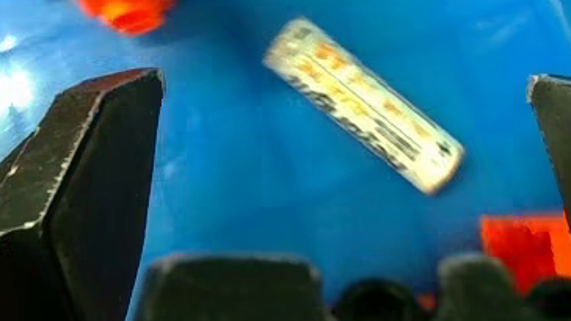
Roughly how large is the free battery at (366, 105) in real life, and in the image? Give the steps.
Actual size ≈ 5.0 cm
Endpoints: (277, 34), (453, 176)
Size in pixels = √((453 − 277)² + (176 − 34)²) = 226 px
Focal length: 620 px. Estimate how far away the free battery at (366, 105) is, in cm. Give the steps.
Depth = focal length × actual size ÷ size in pixels = 620 × 5.0 ÷ 226 = 13.7 cm
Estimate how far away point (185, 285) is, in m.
0.051
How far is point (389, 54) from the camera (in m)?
0.149
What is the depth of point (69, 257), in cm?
6.3
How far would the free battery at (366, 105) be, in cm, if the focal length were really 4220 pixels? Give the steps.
Depth = focal length × actual size ÷ size in pixels = 4220 × 5.0 ÷ 226 = 93.4 cm
